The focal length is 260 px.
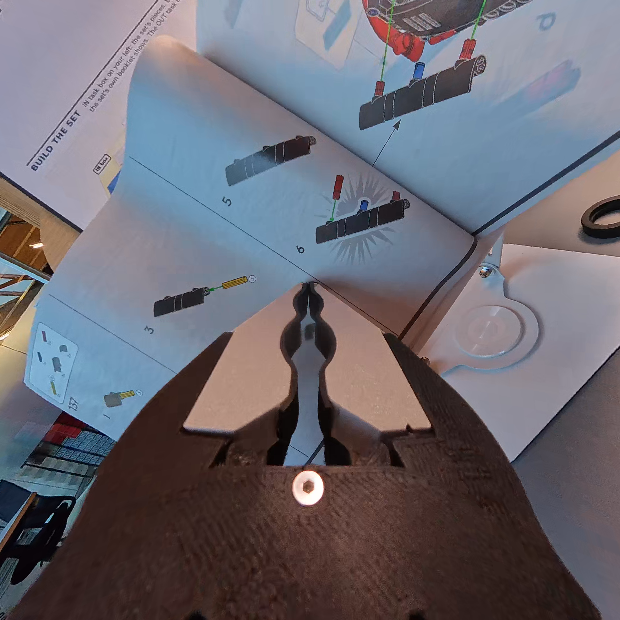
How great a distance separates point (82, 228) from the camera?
0.157 metres

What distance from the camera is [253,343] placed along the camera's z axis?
0.092m

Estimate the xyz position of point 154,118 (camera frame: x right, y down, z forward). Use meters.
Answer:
(-0.081, -0.100, 0.136)

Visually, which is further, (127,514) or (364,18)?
(364,18)

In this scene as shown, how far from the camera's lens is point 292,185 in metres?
0.136

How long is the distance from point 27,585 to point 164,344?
4.626 metres

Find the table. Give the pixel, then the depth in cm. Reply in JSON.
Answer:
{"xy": [567, 476], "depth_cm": 18.9}

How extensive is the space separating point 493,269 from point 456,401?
288 mm

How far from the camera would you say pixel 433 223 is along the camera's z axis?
13.6cm

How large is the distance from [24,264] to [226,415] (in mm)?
4177

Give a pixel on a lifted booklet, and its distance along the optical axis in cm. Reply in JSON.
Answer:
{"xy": [208, 188], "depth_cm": 14.1}

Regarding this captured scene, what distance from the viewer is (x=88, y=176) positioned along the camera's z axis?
159 mm

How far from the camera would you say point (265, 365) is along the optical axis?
82mm

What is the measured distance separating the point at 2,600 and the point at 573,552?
4.730 meters

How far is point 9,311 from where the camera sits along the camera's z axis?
2.998 m

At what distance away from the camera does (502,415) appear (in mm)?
232

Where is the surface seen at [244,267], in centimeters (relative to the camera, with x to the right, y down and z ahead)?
(-3.7, -2.4, 14.8)

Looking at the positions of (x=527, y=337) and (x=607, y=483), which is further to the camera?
(x=527, y=337)

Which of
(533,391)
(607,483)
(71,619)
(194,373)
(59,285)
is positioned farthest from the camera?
(533,391)
